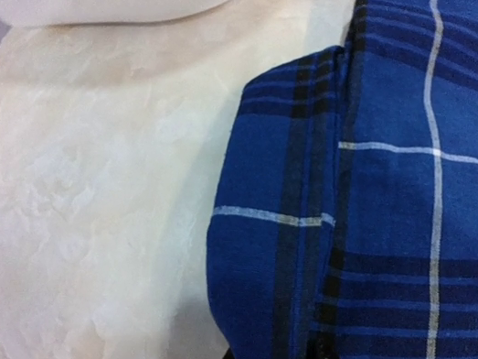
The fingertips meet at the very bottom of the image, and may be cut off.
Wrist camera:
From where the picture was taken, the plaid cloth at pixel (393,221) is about 11 cm away.
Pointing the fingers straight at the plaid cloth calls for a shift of 4 cm to the right and 3 cm up.
